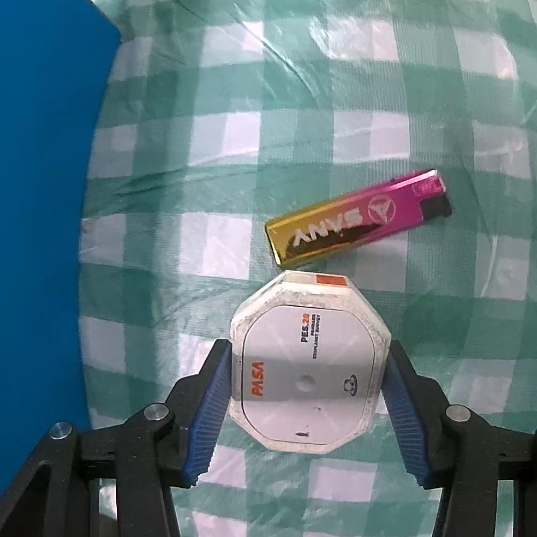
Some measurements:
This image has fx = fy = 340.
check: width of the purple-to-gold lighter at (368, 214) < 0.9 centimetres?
No
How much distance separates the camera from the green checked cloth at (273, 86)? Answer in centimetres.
I'd say 14.9 centimetres.
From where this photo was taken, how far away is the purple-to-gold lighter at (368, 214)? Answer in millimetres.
Close to 136 millimetres.
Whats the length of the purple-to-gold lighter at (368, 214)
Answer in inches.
Best guess, 3.1 inches.
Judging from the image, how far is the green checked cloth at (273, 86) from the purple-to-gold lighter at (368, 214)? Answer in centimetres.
Looks like 8.0 centimetres.
